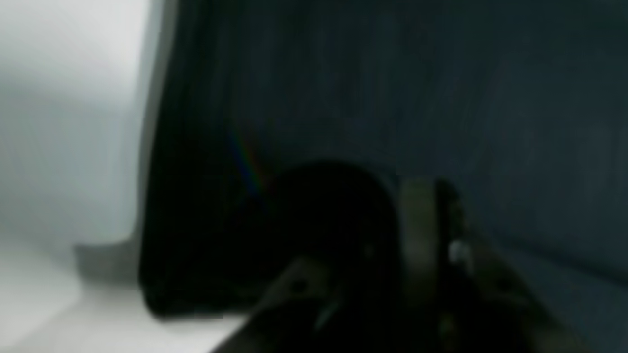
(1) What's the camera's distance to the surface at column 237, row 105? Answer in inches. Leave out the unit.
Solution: 7.0
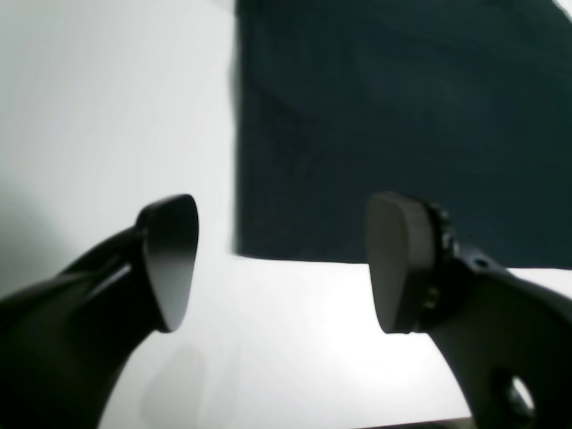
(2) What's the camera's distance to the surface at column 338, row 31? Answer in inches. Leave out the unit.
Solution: 13.8
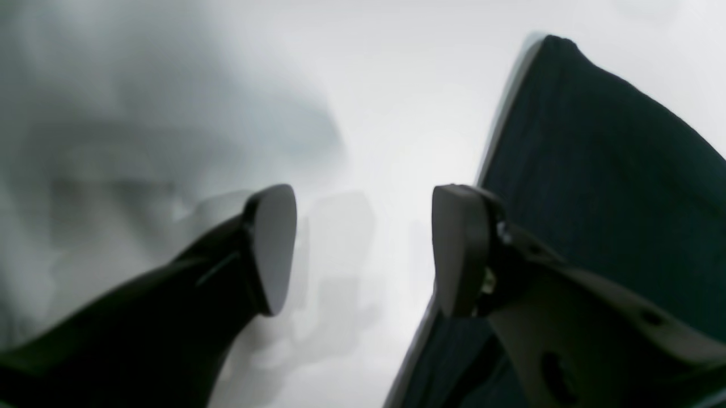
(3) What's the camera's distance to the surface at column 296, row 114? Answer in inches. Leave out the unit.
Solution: 6.2
